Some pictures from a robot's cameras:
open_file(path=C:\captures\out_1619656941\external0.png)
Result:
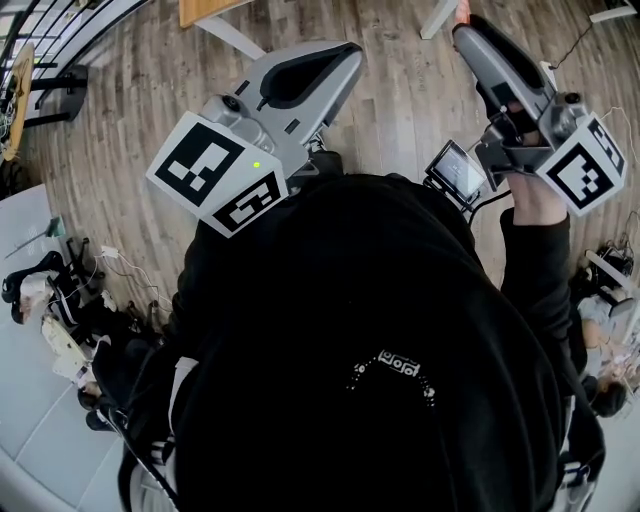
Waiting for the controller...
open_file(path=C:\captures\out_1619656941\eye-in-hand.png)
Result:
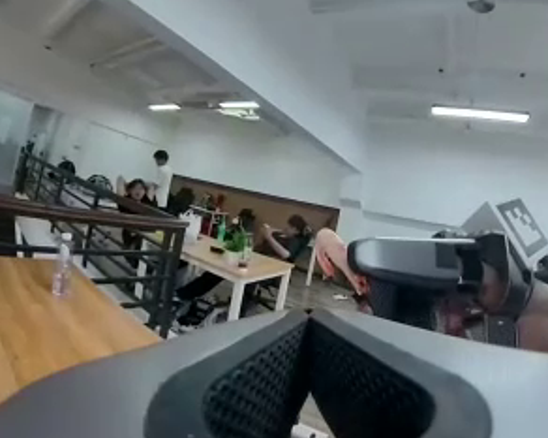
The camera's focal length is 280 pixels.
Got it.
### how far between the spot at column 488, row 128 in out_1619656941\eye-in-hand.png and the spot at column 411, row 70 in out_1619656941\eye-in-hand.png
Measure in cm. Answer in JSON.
{"value_cm": 149}

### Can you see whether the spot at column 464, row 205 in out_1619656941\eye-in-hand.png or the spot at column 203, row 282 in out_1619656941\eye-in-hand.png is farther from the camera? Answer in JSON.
{"value": "spot at column 464, row 205 in out_1619656941\\eye-in-hand.png"}

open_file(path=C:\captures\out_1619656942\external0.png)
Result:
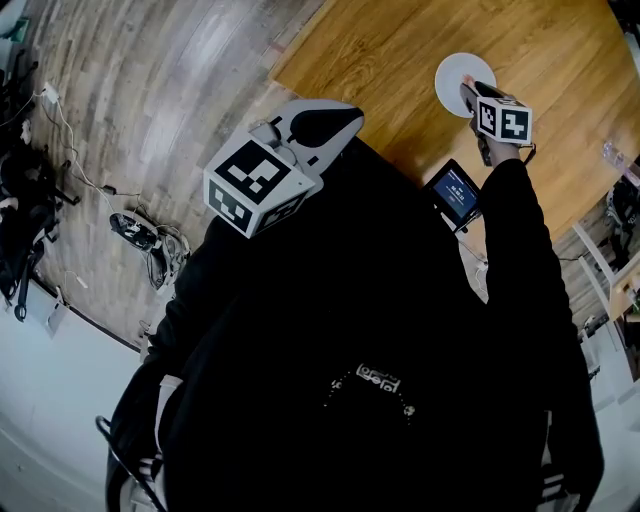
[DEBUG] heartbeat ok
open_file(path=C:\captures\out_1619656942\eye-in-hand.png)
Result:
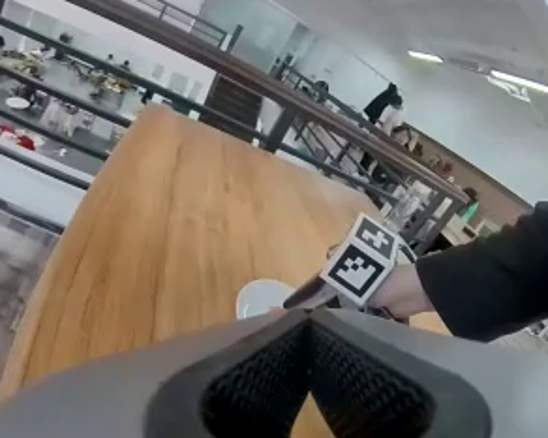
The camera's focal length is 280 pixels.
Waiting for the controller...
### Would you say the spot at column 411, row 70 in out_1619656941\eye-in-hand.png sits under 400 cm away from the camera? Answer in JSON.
{"value": true}

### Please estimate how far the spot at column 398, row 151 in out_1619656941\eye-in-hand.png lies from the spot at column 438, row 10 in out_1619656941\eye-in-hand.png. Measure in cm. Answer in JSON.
{"value_cm": 214}

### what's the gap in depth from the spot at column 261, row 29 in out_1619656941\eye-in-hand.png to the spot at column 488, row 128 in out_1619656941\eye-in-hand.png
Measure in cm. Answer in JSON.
{"value_cm": 121}

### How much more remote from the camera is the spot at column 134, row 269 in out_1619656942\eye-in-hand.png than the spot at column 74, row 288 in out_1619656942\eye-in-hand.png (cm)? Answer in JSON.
{"value_cm": 7}

